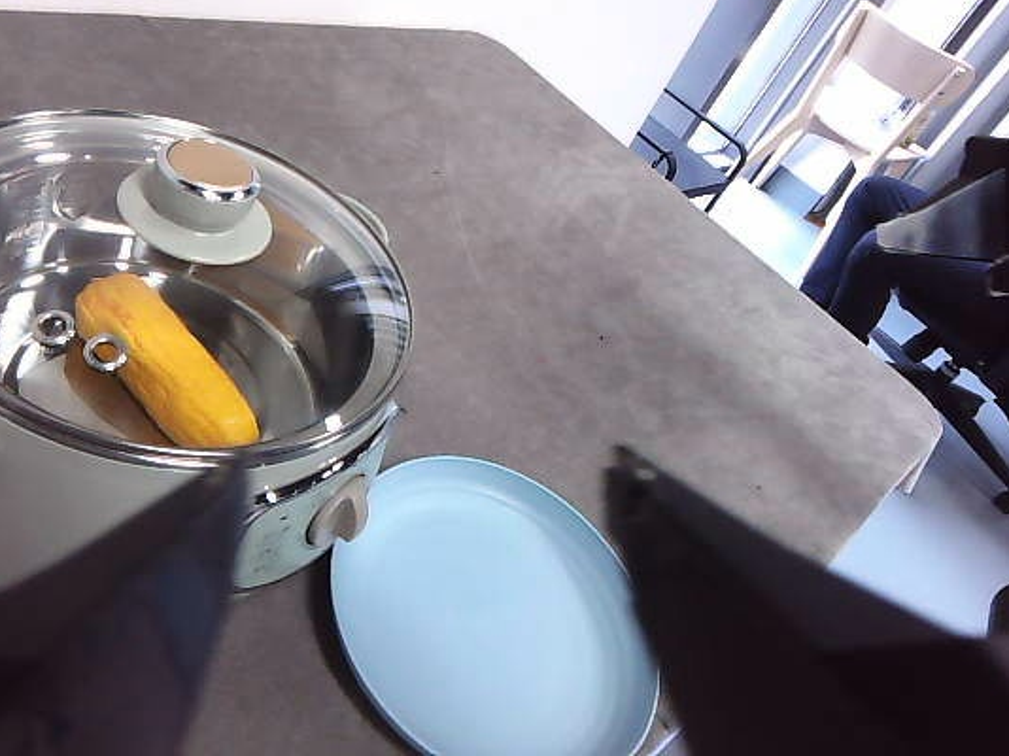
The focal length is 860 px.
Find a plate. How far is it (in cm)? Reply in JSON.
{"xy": [494, 637], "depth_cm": 47.9}
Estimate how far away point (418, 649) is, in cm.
45.6
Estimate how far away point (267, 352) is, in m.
0.521
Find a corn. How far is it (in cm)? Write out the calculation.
Position in the image: (178, 382)
Edges: (134, 394), (197, 341)
Apparent span = sqrt((197 - 134)^2 + (394 - 341)^2) = 82 px
Real span ≈ 4.1 cm
Distance from the camera = focal length * real span / apparent span = 860 * 4.1 / 82 = 43.0 cm
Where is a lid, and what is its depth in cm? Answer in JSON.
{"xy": [14, 206], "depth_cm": 44.0}
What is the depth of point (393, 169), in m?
0.846
